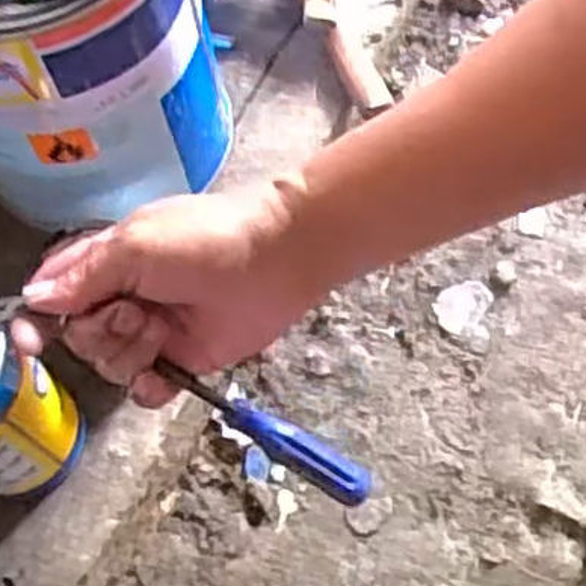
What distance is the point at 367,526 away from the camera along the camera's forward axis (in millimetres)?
612

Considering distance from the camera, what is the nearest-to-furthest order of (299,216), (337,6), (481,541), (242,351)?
(299,216), (242,351), (481,541), (337,6)

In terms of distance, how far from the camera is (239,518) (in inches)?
24.34

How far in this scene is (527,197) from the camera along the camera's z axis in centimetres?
42.0

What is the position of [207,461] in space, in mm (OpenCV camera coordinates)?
(-53, 107, 626)

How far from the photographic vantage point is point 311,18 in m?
0.662

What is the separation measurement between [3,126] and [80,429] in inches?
7.15

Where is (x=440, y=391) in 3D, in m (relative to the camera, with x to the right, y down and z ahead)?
(0.098, 0.066, 0.639)

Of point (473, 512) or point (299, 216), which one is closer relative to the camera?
point (299, 216)

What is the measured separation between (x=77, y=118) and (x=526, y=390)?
32.8 centimetres

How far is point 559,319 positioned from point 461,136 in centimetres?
27.8

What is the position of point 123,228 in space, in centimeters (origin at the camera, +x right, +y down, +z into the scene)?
(-7.8, -3.0, 45.5)

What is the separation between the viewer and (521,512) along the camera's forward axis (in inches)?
23.49

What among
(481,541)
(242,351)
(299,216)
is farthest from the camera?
(481,541)

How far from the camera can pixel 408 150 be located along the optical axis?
16.29 inches

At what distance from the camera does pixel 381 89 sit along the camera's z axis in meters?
0.661

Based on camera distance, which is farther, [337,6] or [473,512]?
[337,6]

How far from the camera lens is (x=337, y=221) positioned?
0.433m

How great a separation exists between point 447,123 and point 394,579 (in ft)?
1.037

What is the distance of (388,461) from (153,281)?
24.1cm

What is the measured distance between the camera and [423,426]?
2.069ft

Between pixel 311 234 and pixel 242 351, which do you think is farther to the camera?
pixel 242 351
